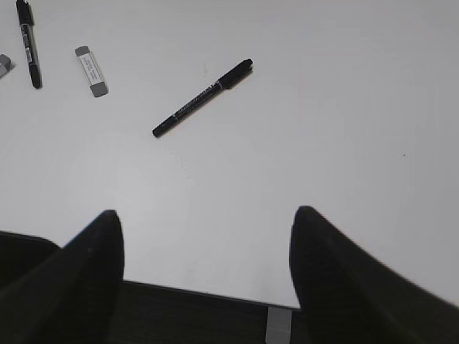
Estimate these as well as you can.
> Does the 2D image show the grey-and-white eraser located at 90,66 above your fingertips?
yes
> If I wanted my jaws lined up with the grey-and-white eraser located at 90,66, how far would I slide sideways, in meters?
left: 0.121
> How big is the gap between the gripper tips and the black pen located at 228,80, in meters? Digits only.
0.303
